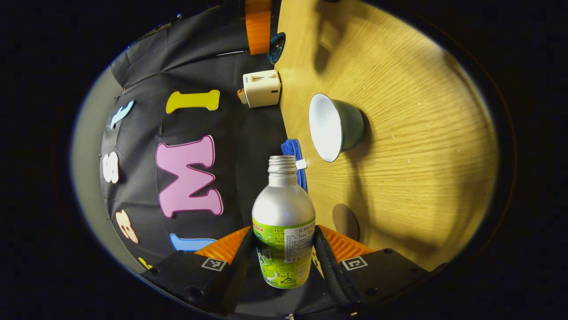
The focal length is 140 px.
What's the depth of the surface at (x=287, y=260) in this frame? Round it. 4 in.
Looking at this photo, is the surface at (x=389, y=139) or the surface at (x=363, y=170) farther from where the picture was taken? The surface at (x=363, y=170).
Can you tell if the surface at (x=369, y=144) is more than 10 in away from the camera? No.
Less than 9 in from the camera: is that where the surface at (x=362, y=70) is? Yes.
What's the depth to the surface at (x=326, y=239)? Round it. 4 in.
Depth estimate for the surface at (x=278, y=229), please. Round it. 4 in.
